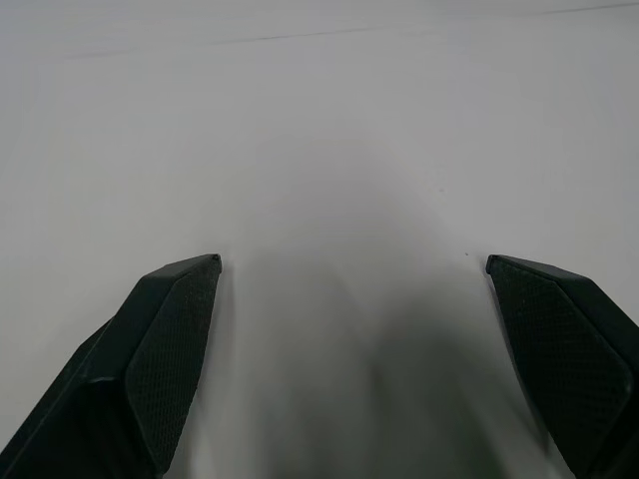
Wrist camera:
Guess how far pixel (409,324) is from the lens. I need it in m. A rough figure will do. Answer in a sentence.

The depth is 0.10 meters.

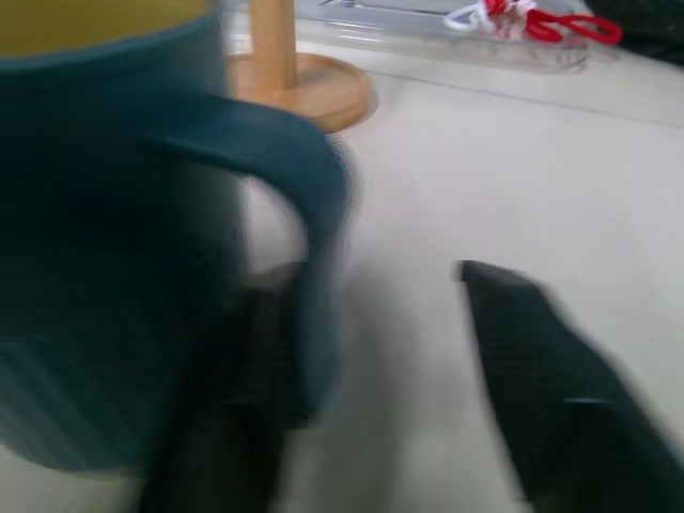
Guess how far pixel (65,448) is from the lens. I need it in m. A rough figure will do. Answer in a sentence.

The depth is 0.10 meters.

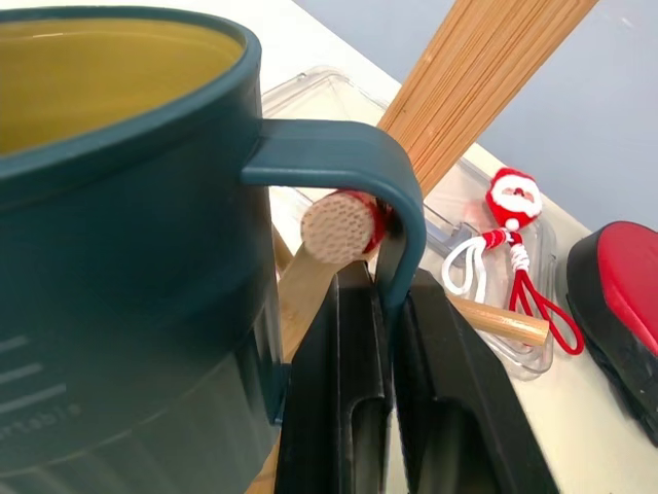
Guess how far pixel (334,312) is from the lens. I need it in m. A rough figure will do. Answer in a sentence.

The depth is 0.07 meters.

